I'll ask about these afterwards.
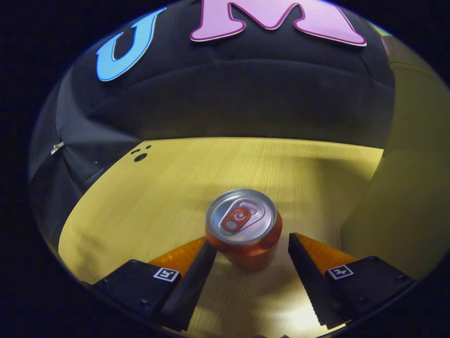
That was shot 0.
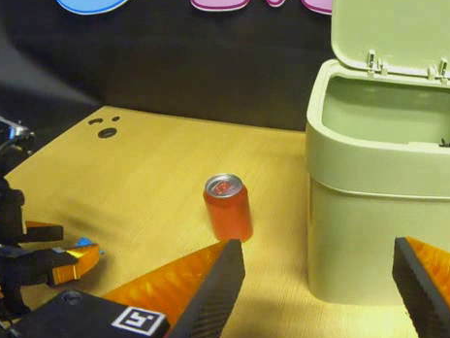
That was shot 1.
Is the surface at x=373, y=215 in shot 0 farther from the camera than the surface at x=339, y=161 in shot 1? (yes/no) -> No.
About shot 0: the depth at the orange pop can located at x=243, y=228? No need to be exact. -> Approximately 10 centimetres.
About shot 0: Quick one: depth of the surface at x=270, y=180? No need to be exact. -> Approximately 28 centimetres.
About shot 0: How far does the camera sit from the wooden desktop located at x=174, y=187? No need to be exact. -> Approximately 32 centimetres.
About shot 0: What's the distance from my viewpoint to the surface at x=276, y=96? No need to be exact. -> Approximately 29 centimetres.
